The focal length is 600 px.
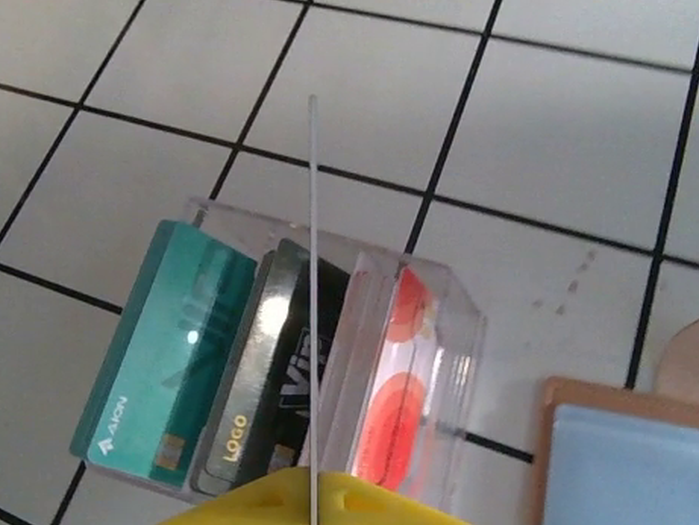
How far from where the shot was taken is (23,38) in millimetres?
350

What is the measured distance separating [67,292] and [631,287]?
25.5 centimetres

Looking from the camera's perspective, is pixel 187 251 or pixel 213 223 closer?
pixel 187 251

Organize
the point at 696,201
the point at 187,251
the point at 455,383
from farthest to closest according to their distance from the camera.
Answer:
the point at 696,201 → the point at 455,383 → the point at 187,251

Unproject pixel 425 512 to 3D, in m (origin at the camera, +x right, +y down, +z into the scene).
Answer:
(0.010, 0.032, 0.076)

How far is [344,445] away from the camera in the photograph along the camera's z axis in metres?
0.19

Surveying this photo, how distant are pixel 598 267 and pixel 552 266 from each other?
0.061 ft

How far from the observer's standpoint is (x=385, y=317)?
0.664 feet

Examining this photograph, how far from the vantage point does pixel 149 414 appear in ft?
0.62

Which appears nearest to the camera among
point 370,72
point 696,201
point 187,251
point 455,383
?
point 187,251

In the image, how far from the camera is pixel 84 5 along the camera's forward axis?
357mm

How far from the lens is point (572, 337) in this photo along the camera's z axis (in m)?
0.25

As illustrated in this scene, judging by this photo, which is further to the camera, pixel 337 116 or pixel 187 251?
pixel 337 116

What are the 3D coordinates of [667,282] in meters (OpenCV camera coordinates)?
(0.132, 0.009, 0.260)

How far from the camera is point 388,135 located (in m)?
0.30

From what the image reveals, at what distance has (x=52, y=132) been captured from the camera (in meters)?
0.32

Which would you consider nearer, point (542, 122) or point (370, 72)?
point (542, 122)

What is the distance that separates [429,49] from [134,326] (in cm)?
21.6

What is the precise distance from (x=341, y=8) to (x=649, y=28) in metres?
0.16

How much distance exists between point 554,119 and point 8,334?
11.06 inches

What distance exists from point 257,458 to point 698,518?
0.514ft

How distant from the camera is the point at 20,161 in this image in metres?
0.31

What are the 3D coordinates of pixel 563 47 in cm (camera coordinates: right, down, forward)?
(10.7, -10.8, 31.4)
